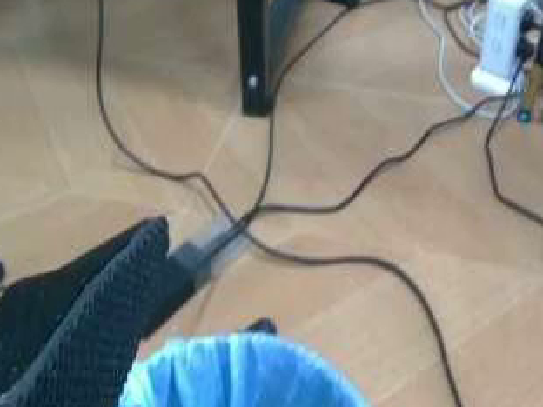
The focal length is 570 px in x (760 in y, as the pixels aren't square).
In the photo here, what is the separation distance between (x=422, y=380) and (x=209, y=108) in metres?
0.641

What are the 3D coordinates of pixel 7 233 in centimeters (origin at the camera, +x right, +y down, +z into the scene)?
(-40.9, 3.8, 94.4)

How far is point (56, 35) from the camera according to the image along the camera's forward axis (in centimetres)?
141.9

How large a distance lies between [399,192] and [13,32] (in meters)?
0.999

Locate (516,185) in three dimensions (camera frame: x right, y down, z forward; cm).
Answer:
(43.6, -2.5, 95.2)

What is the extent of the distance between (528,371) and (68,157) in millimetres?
828

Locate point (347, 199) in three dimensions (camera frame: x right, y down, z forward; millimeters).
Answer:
(132, -5, 950)

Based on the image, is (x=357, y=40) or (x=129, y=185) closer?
(x=129, y=185)

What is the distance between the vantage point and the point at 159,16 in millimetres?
1474

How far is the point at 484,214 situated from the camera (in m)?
0.903

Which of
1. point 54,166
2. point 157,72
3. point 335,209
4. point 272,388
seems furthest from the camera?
point 157,72

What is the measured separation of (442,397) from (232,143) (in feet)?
1.830

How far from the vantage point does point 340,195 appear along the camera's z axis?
95.6 centimetres

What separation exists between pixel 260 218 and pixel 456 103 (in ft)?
1.599

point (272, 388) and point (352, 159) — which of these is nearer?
point (272, 388)

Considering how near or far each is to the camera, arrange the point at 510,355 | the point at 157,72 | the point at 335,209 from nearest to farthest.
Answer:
the point at 510,355
the point at 335,209
the point at 157,72

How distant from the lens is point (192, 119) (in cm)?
114.2

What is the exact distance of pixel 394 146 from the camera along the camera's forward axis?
41.27 inches

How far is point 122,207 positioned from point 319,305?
0.371m

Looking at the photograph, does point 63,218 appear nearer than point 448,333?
No

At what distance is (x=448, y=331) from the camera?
0.750m

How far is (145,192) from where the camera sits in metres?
0.996

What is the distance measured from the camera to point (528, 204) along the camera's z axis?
91.6 centimetres
